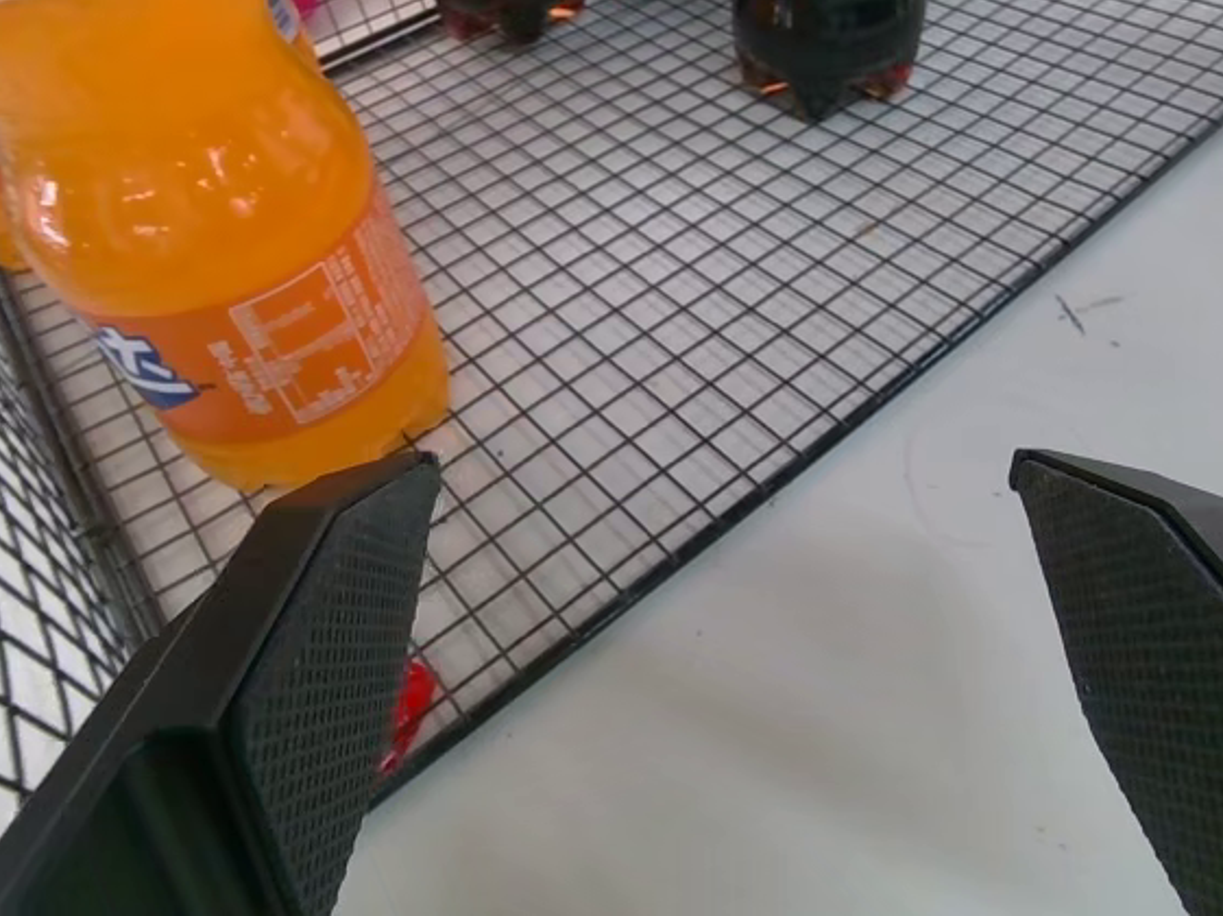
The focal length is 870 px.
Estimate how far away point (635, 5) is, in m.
0.340
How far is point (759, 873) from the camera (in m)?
0.138
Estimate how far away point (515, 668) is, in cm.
16.6
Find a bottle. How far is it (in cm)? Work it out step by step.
Pixel: (199, 201)
Opposite edges: (21, 241), (342, 99)
Apparent size = √((342 − 21)² + (241 − 99)²) = 351 px
Actual size ≈ 5.9 cm
Depth = focal length × actual size ÷ apparent size = 870 × 5.9 ÷ 351 = 14.6 cm
